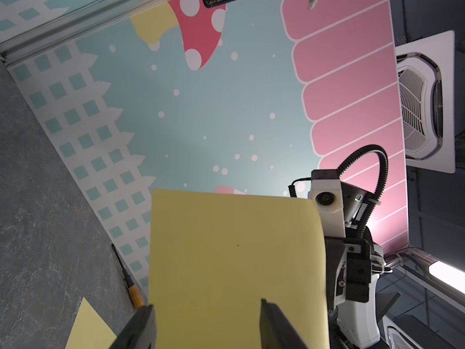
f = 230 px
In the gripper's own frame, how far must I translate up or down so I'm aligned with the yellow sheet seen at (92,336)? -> 0.266 metres down
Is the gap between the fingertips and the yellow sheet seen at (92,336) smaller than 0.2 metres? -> no
